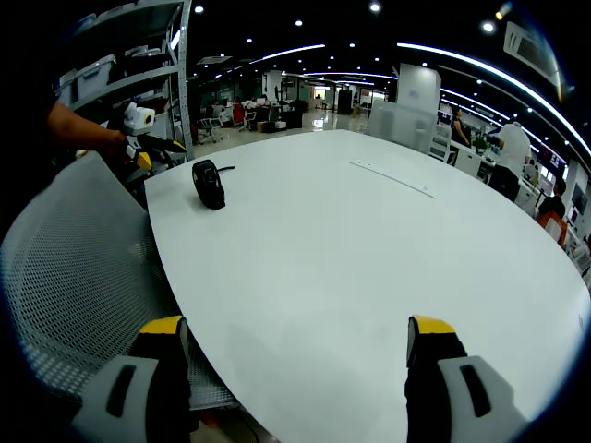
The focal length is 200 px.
- farther of the tape measure and the surface at column 297, row 171: the surface at column 297, row 171
- range to the surface at column 272, row 187: 43.9cm
- depth of the surface at column 453, row 304: 19.6cm
